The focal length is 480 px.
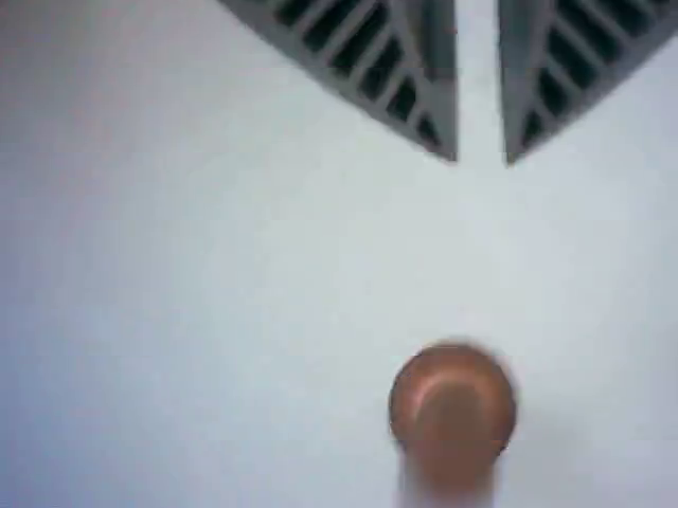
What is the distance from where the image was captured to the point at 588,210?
0.21 meters

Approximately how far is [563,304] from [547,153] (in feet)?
0.24

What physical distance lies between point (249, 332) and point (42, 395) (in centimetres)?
11.8

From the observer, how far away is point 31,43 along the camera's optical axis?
0.18 metres

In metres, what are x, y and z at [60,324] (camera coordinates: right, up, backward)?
(-0.130, -0.037, -0.236)

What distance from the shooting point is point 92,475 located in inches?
10.99

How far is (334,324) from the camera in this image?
235 mm

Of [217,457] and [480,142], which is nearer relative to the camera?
[480,142]

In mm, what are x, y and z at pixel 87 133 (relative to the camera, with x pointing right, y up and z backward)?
(-97, 46, -195)

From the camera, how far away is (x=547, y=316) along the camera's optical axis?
0.23 metres

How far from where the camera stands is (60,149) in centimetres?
19.8

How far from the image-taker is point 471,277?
0.22m

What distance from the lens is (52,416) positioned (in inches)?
10.28

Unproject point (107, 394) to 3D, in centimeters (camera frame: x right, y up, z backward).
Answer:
(-11.6, -7.7, -25.5)

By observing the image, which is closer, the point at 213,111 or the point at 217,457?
the point at 213,111

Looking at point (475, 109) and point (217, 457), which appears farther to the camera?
point (217, 457)

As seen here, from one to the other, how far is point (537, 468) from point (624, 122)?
0.19 meters

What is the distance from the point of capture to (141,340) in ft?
0.79

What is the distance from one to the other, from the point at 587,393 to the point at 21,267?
0.28m

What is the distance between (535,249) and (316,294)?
102 millimetres

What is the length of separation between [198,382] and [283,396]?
45 mm
